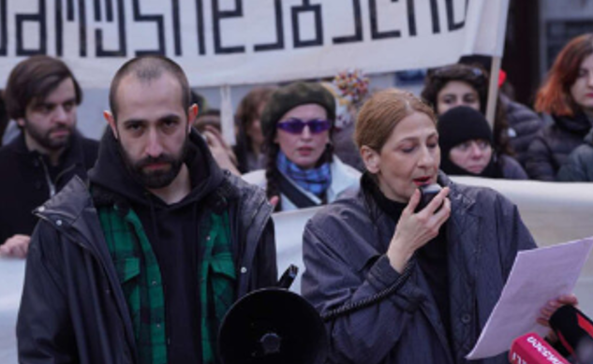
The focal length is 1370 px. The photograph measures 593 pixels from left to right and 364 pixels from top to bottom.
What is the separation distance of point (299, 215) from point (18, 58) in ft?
6.15

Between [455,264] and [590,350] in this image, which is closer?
[590,350]

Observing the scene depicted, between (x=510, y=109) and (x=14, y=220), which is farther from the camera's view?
(x=510, y=109)

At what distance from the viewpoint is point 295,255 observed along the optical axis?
18.4ft

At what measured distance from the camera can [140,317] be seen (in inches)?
161

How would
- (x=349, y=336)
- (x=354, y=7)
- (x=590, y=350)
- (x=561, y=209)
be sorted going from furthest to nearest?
(x=354, y=7) → (x=561, y=209) → (x=349, y=336) → (x=590, y=350)

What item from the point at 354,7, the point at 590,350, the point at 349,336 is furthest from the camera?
the point at 354,7

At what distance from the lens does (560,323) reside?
405 cm

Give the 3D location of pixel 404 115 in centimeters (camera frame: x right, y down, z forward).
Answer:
(34, -21, 432)

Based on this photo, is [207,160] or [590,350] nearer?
[590,350]

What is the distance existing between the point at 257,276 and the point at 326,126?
1852 millimetres

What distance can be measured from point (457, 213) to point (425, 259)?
18cm

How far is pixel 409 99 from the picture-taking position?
4.36 m

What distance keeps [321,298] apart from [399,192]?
0.42 m

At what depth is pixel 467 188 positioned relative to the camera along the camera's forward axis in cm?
434

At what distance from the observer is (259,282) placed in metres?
4.22

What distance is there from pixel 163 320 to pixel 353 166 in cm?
289

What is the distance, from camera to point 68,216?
407 cm

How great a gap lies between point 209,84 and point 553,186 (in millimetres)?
1990

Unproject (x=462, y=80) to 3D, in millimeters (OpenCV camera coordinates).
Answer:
(830, -511, 6853)

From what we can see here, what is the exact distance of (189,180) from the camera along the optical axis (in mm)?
4311

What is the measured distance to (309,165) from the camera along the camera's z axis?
5.89 meters

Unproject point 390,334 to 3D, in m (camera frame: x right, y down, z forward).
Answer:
(0.28, 0.45, 4.07)
